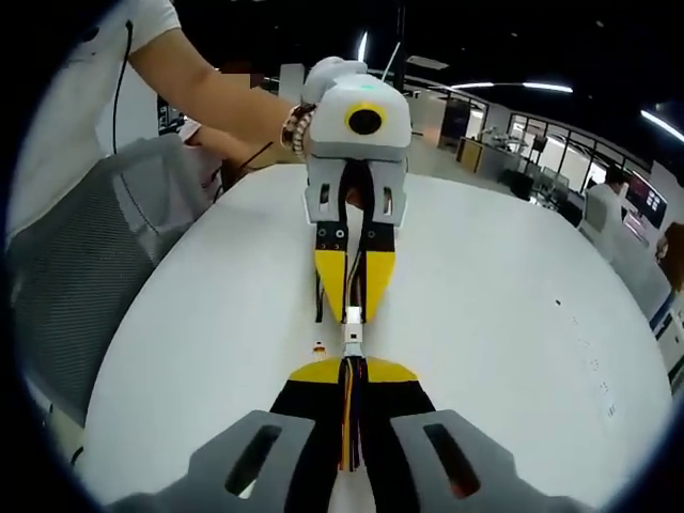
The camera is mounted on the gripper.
Q1. Pixel <434, 344> — depth (cm)?
A1. 18.7 cm

Q2. Could you estimate how far pixel <378, 333> is from the camera (cm)?
A2. 19.4 cm

Q3. how far away is pixel <385, 269> from pixel <346, 81>
Give it in cm.
A3. 14.0 cm

Q4. whats closer to the camera pixel <408, 244> or pixel <385, 269>
A4. pixel <385, 269>

Q5. Please verify whether the lens is less than 10 cm from pixel <306, 320>.
A5. no

